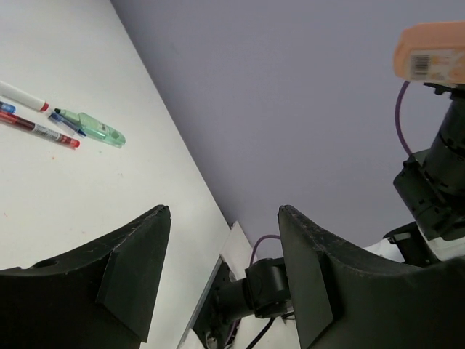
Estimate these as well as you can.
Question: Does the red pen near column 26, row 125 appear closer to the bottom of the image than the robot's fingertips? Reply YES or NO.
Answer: NO

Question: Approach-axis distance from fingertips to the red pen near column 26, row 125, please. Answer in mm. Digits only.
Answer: 152

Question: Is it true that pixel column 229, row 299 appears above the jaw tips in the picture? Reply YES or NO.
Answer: NO

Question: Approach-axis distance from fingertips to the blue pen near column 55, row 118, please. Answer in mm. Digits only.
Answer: 193

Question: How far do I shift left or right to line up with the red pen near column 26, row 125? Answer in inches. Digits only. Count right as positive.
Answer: -8

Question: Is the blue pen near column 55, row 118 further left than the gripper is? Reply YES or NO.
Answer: YES

